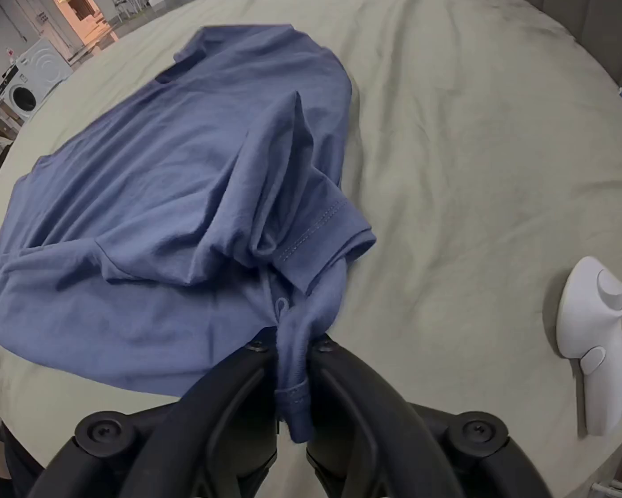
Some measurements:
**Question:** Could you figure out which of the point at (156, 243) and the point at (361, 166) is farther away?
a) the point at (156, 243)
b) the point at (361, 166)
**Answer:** b

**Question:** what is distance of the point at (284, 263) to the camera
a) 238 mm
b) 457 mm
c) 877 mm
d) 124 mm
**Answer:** d

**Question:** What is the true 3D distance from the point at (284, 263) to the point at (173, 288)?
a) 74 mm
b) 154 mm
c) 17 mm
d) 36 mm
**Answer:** a

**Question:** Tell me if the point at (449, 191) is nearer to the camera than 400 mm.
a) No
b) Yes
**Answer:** b

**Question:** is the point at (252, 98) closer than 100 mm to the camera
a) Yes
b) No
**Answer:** b

